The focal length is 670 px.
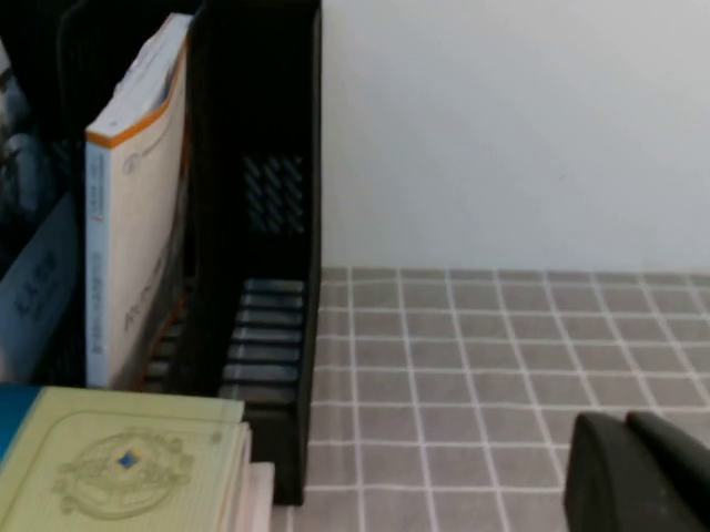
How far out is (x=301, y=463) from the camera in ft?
1.369

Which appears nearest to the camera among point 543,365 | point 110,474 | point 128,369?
point 110,474

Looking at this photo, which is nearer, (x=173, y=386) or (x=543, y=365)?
(x=173, y=386)

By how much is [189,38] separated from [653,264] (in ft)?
1.521

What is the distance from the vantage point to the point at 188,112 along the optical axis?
0.434 metres

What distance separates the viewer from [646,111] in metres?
0.539

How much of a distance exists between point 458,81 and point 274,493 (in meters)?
0.332

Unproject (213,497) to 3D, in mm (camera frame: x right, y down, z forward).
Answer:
(-66, 103, 321)

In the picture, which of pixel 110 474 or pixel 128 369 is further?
pixel 128 369

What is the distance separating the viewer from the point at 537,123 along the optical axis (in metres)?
0.546

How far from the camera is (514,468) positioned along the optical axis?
479 mm

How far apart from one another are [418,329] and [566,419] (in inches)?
5.52

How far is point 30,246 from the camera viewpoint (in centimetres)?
48.5

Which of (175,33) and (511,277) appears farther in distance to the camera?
(511,277)

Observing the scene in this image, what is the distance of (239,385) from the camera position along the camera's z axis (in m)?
0.524

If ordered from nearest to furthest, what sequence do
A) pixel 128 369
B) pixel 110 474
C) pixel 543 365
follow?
pixel 110 474 < pixel 128 369 < pixel 543 365

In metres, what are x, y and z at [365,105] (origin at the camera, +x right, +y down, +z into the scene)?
(0.010, -0.139, 0.535)

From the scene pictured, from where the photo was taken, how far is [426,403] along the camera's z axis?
20.47 inches

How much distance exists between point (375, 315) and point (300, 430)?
21.1 cm

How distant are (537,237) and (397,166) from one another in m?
0.152

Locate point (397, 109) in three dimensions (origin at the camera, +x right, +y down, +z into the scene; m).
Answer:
(0.036, -0.137, 0.537)

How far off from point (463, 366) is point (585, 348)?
0.364ft

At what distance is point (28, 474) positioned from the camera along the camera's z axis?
32.2 centimetres
